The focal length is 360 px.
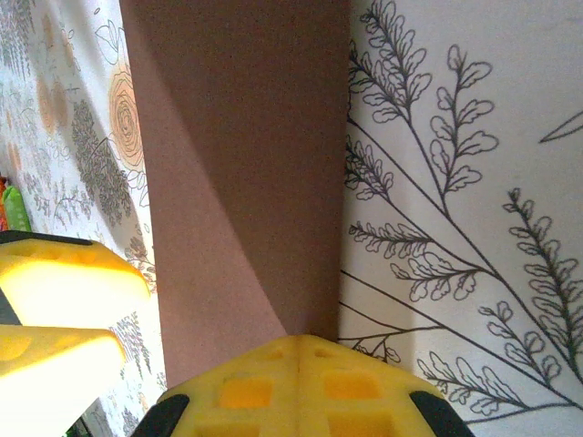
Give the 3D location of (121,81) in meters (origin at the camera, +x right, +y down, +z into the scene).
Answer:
(-0.072, -0.057, 0.146)

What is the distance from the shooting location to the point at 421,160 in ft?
0.205

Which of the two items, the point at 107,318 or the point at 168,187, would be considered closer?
the point at 168,187

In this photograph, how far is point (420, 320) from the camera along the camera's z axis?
0.068 meters

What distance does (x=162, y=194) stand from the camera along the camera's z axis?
0.137 meters

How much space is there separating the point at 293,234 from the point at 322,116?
29 mm

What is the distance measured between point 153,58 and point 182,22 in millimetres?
24

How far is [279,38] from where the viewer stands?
79 millimetres

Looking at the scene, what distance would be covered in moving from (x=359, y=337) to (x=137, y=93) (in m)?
0.120

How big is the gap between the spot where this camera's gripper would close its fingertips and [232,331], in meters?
0.033

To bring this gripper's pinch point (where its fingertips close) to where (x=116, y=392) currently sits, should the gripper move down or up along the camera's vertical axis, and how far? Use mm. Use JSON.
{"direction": "down", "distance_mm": 94}

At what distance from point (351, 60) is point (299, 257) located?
4.6cm

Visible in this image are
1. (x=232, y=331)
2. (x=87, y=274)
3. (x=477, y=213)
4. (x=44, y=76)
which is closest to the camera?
(x=477, y=213)

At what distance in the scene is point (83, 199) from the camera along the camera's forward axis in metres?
0.223

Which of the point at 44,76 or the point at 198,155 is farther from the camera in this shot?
the point at 44,76

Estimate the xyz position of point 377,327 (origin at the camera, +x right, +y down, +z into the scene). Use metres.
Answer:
(0.018, 0.023, 0.076)

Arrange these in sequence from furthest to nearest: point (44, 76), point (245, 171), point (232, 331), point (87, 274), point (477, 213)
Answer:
point (44, 76)
point (87, 274)
point (232, 331)
point (245, 171)
point (477, 213)

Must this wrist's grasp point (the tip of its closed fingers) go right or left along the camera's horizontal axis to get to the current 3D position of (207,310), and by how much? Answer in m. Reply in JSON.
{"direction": "left", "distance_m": 0.032}

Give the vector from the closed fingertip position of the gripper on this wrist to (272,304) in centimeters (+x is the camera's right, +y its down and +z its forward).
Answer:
(-0.7, -1.1, 0.6)

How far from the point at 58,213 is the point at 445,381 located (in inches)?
12.10

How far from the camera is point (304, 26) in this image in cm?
7.3

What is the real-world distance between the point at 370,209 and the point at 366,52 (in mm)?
30

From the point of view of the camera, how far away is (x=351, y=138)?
2.83 inches

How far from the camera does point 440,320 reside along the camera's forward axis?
6.5 centimetres

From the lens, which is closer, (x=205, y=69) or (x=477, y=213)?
(x=477, y=213)

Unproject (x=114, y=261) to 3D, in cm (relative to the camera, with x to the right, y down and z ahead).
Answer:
(-7.9, 1.9, 15.6)

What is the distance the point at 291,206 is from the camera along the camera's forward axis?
3.41 inches
